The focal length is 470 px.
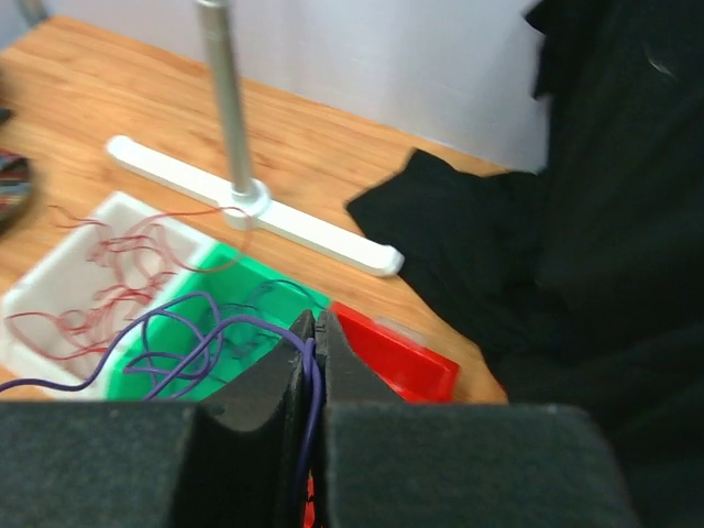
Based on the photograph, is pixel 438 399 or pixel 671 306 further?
pixel 438 399

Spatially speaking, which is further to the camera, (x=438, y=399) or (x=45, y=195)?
(x=45, y=195)

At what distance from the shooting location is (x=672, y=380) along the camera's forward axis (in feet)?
0.52

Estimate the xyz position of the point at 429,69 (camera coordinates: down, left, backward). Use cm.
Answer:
(-22.8, -9.1, -55.4)

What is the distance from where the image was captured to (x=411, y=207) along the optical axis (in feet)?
1.73

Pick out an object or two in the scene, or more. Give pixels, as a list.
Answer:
- purple cable (52, 384)

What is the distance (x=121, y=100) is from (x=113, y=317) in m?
0.34

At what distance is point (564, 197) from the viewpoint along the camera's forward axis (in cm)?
37.6

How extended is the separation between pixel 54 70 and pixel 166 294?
478 mm

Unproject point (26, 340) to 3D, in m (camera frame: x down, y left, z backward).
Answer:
(0.068, 0.290, -0.410)

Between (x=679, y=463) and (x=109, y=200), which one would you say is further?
(x=109, y=200)

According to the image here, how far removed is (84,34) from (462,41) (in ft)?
1.89

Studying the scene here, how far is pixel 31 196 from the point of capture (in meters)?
0.54

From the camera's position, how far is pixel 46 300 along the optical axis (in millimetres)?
415

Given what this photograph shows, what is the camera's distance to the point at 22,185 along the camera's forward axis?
20.15 inches

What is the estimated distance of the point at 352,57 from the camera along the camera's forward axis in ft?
1.92

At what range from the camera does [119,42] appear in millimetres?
701

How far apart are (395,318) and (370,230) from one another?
0.11 m
